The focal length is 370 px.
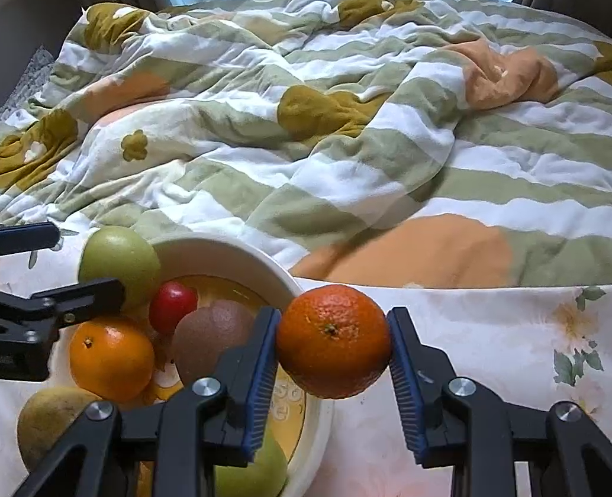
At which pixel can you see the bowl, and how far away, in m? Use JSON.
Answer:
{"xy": [312, 462], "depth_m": 0.149}

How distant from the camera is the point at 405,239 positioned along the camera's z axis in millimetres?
407

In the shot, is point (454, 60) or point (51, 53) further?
point (51, 53)

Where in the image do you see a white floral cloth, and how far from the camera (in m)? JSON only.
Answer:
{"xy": [537, 355], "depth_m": 0.178}

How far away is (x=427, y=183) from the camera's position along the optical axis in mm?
473

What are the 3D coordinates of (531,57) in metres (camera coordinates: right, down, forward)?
(0.424, -0.359, 0.522)

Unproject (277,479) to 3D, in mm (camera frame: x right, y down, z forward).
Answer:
(-15, 108, 144)

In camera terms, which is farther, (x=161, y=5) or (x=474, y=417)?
(x=161, y=5)

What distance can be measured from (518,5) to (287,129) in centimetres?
78.4

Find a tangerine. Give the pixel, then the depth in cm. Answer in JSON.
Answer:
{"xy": [333, 341], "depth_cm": 9.6}

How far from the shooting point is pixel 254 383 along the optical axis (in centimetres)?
8.0

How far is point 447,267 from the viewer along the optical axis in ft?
1.175

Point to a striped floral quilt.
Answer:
(330, 130)

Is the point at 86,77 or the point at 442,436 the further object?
the point at 86,77

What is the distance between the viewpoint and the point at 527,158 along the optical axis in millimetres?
477

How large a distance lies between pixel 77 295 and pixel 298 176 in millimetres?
363

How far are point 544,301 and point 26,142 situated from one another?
3.715 ft

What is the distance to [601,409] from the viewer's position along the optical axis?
145 mm

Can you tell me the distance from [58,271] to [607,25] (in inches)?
55.73

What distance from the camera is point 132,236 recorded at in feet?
0.670

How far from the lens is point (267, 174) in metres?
0.558
